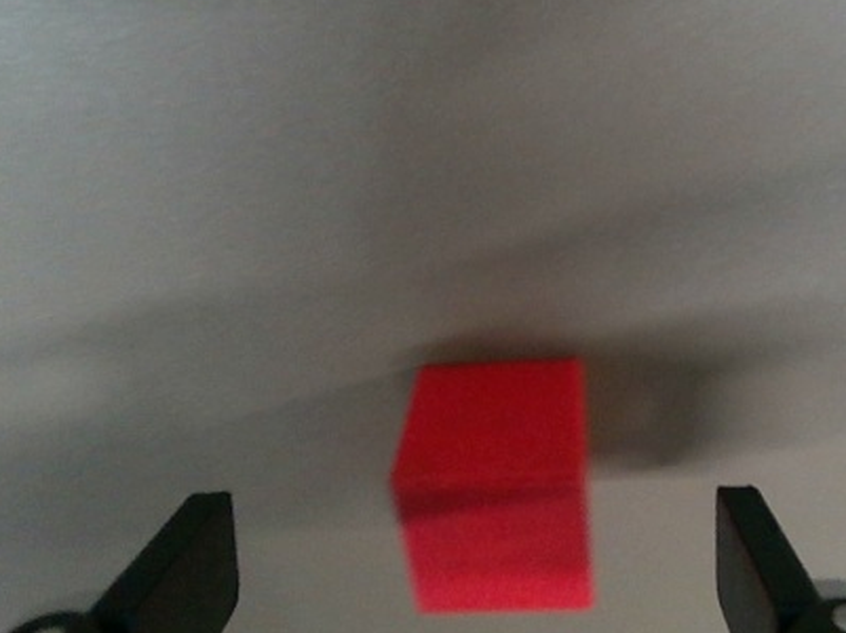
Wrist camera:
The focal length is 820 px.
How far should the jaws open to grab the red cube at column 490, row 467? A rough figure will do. 0.04 m
